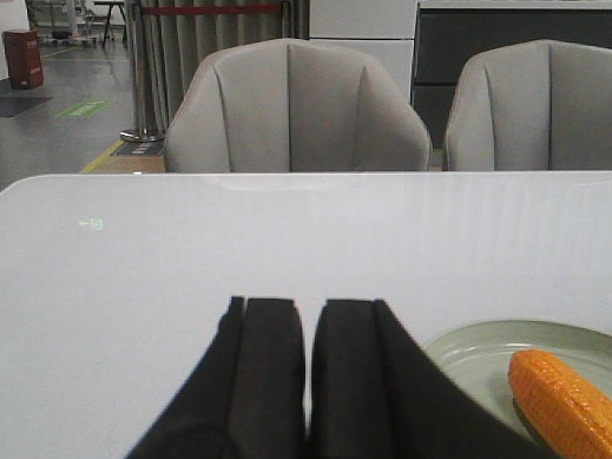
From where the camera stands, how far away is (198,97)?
1035mm

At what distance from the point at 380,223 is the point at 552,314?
23.8 centimetres

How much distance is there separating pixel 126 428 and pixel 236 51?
85.7 cm

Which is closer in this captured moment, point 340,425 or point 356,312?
point 340,425

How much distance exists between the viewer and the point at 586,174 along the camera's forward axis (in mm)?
862

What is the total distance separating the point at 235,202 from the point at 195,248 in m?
0.141

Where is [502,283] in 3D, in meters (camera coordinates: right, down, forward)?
(0.187, 0.051, 0.551)

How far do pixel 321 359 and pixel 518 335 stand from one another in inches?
14.66

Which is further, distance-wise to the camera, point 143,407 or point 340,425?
point 143,407

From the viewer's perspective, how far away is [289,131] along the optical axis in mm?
1133

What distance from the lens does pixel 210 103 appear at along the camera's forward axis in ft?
3.425

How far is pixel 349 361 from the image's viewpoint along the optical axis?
96 mm

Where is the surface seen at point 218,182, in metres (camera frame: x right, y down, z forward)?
(-0.124, -0.067, 0.819)

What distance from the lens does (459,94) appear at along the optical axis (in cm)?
110.4

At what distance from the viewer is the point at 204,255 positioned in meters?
0.605

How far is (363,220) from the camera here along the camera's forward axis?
2.284ft

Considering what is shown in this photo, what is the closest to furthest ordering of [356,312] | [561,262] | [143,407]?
[356,312] < [143,407] < [561,262]

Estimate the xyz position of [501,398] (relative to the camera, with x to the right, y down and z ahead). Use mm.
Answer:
(128, 110, 385)

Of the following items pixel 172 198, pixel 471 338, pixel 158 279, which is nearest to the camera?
pixel 471 338

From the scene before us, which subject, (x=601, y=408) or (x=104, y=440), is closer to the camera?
(x=601, y=408)

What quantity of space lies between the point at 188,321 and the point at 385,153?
26.24 inches

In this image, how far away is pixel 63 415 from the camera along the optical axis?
0.386 metres

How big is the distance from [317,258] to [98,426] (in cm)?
28.1
